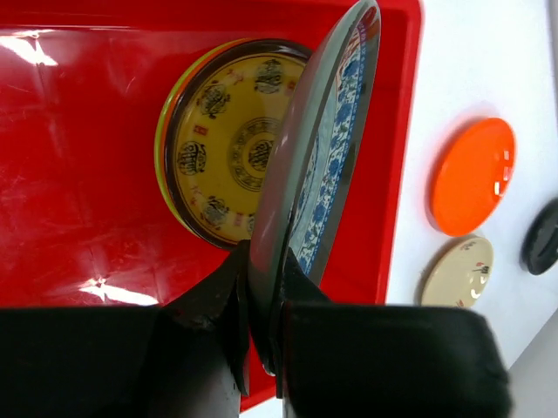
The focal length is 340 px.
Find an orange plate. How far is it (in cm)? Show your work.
Location: (473, 171)
Opposite edges: (444, 231), (500, 119)
Size in pixels = sqrt((500 - 444)**2 + (231 - 119)**2) = 125 px
Actual size ~ 14.9 cm
Distance from the camera = focal length * actual size / size in pixels = 340 * 14.9 / 125 = 40.5 cm
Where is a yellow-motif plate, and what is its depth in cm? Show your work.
Location: (223, 111)
Opposite edges: (188, 228), (249, 41)
Size in pixels = sqrt((249 - 188)**2 + (228 - 41)**2) = 197 px
Actual size ~ 12.3 cm
Distance from the camera = focal length * actual size / size in pixels = 340 * 12.3 / 197 = 21.2 cm
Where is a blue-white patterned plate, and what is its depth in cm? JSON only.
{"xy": [289, 206], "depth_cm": 9.1}
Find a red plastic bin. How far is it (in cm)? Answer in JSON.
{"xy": [91, 235], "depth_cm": 23.1}
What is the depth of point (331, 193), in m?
0.207
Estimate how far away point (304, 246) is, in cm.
19.5
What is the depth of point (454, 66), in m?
0.353
